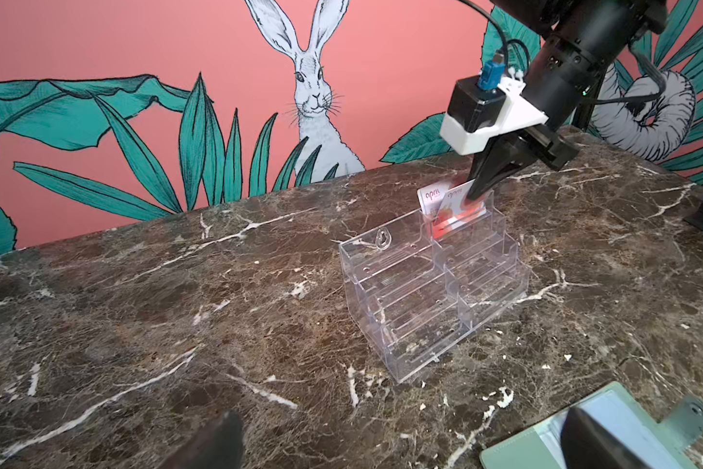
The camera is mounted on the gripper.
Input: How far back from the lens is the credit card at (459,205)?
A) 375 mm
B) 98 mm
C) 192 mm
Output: A
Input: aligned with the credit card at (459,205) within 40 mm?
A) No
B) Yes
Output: A
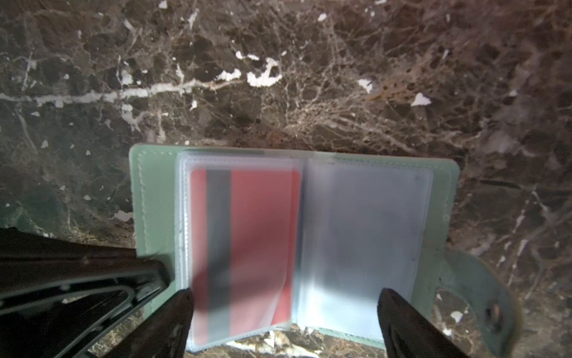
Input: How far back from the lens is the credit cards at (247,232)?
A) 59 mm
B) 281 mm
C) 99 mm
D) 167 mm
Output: C
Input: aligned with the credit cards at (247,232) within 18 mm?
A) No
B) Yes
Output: A
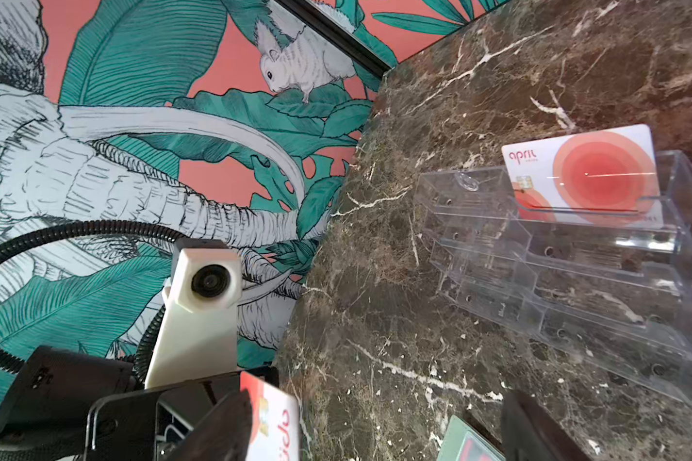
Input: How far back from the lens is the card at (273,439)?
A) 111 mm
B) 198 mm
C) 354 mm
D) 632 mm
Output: A
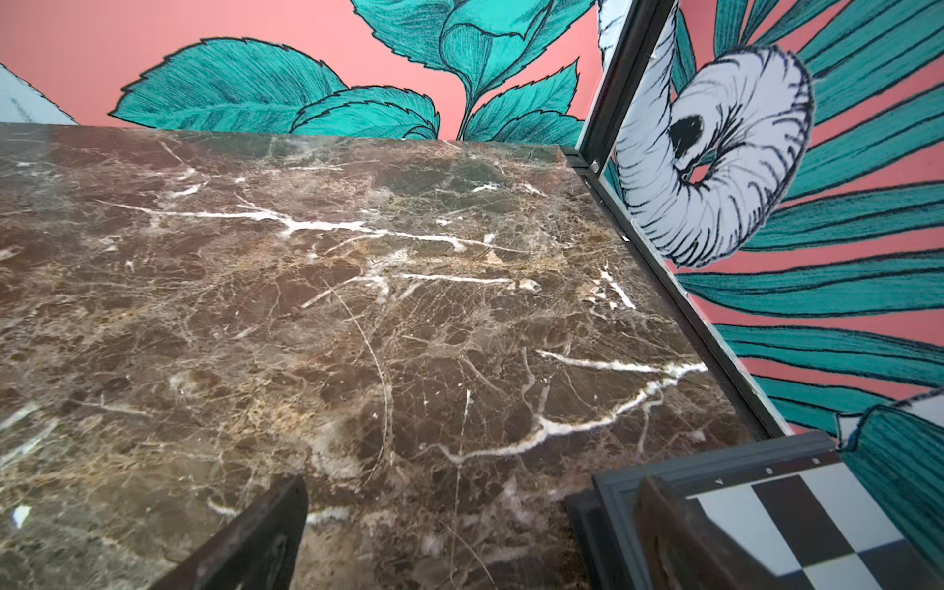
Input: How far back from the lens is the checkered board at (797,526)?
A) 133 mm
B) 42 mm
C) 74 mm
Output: A
